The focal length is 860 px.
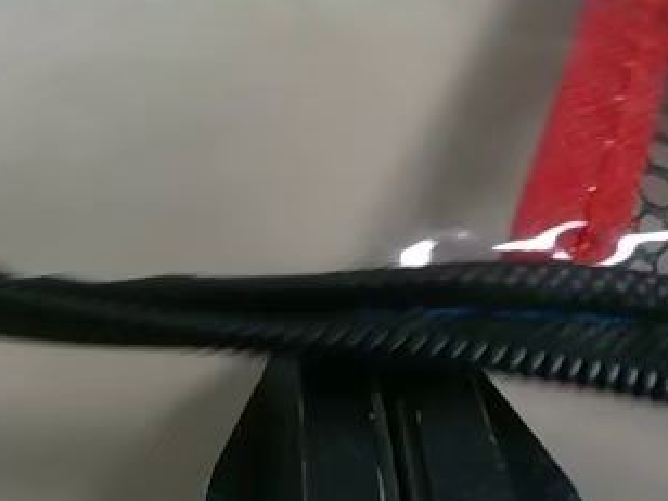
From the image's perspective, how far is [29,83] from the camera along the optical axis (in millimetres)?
128

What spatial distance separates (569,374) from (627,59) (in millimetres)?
67

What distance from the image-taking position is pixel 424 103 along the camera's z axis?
0.133 m

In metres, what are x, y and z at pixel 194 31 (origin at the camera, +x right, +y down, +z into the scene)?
(-0.023, -0.036, 0.138)

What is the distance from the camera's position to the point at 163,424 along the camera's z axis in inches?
3.55

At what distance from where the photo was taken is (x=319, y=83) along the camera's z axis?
135mm

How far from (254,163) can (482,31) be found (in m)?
0.047

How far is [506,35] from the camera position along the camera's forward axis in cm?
14.2

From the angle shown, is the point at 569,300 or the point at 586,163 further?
the point at 586,163

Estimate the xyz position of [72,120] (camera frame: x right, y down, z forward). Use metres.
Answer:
(-0.039, -0.019, 0.124)

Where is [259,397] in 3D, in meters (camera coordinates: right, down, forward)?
(-0.006, 0.013, 0.072)

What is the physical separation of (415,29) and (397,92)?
0.049ft

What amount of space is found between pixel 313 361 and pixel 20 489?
38 mm

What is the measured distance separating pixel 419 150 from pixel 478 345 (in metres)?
0.062

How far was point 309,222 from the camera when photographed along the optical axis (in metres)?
0.118

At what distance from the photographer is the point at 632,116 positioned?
110 mm

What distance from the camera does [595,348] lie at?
7.1cm

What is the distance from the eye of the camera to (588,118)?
0.111m
